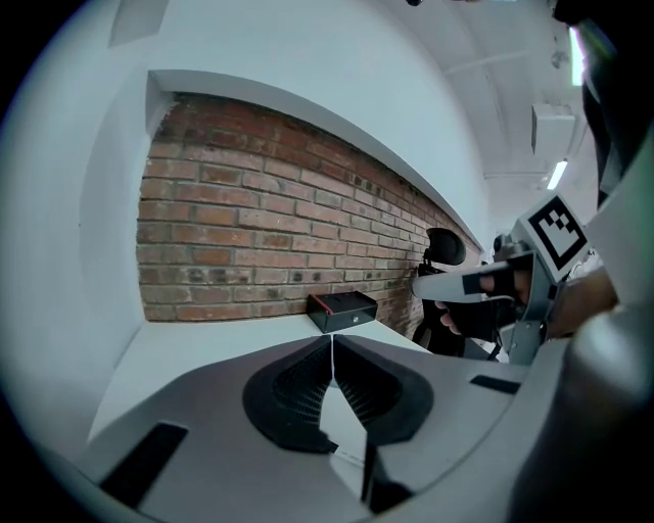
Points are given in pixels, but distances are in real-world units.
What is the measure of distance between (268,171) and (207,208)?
8.27 inches

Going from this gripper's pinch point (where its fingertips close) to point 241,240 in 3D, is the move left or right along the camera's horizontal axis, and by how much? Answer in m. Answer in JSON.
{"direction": "left", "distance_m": 0.264}

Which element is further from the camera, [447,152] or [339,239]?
[447,152]

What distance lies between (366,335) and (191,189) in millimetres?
686

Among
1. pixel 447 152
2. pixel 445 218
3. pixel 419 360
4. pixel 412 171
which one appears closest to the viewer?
pixel 419 360

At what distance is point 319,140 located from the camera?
482mm

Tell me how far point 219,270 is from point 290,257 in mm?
227

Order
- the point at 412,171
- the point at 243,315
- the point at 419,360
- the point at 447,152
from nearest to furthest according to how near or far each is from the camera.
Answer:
the point at 419,360 → the point at 243,315 → the point at 412,171 → the point at 447,152

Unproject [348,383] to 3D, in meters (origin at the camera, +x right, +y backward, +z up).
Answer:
(0.013, -0.083, -0.080)

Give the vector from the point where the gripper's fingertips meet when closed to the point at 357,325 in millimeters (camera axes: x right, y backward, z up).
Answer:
(96, -423, -187)

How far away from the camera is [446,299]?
0.130 meters

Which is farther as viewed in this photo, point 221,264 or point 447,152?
point 447,152

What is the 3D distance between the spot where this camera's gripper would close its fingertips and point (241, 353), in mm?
344

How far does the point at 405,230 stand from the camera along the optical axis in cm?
85.3

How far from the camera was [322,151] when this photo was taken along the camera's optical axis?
49.8cm

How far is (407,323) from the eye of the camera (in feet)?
3.608

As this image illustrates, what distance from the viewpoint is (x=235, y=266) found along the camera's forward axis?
42.0 cm

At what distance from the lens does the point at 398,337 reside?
0.476 meters

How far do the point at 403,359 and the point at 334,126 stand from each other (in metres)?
0.587

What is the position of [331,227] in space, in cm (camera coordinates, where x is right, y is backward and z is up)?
(1.2, -57.8, 12.3)

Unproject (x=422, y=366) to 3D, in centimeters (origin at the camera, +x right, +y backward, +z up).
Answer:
(4.3, -5.6, -4.9)

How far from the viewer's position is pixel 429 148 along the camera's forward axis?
0.635m

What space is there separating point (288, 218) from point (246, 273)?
0.220 meters

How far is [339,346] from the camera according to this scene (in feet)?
0.319

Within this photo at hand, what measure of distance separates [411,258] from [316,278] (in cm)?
69.5

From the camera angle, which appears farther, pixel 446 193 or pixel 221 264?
pixel 446 193

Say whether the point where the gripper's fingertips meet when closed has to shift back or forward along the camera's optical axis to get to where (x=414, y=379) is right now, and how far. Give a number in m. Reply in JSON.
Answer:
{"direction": "back", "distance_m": 0.062}
